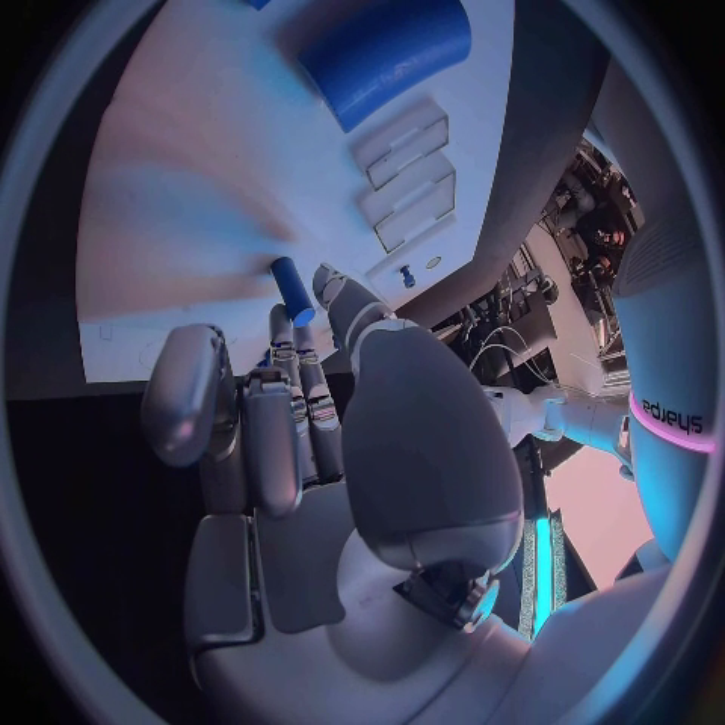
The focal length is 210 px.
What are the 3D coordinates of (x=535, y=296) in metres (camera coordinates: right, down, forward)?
(1.343, -0.388, 1.152)

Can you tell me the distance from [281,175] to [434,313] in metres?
0.524

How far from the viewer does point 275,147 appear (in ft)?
0.245

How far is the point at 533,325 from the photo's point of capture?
116.9cm

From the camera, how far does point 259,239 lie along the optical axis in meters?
0.118

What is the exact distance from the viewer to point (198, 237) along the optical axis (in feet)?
0.297

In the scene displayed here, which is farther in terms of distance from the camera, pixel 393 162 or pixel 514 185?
pixel 514 185

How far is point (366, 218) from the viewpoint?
0.146m

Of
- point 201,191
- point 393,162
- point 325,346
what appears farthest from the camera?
point 325,346

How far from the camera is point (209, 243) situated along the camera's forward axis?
0.099 m

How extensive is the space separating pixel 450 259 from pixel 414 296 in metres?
0.091

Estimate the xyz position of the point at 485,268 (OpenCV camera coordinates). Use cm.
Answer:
(29.9, -17.3, 39.9)

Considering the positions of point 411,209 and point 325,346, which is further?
point 325,346

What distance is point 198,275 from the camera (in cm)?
11.2

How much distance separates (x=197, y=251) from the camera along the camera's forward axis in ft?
0.318

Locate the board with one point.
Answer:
[182, 227]

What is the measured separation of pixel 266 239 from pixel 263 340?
13.4cm

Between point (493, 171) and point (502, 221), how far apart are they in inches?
5.41
